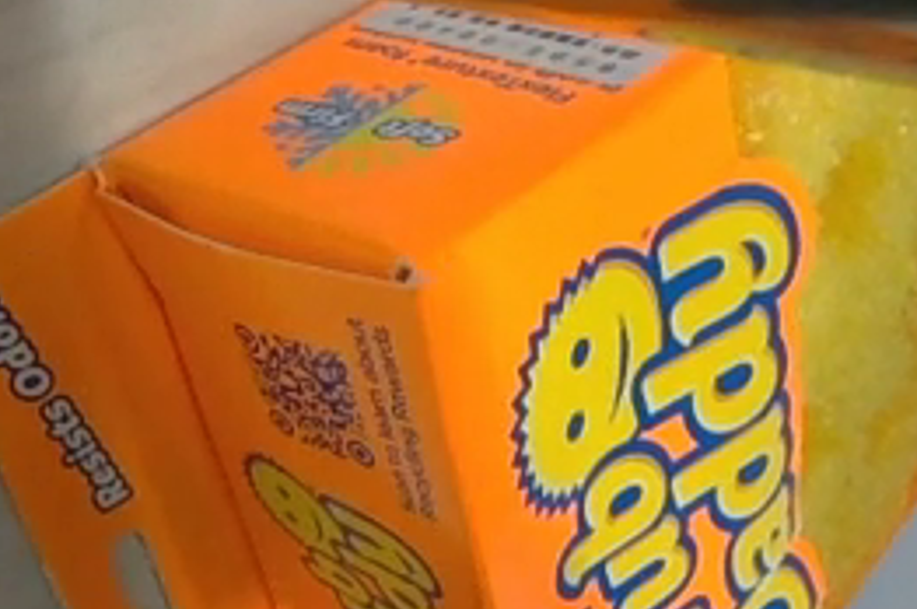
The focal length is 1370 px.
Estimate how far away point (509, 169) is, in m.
0.117
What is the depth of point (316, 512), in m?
0.136
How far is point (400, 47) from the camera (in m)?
0.137
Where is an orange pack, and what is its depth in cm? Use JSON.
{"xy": [78, 397], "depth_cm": 13.2}
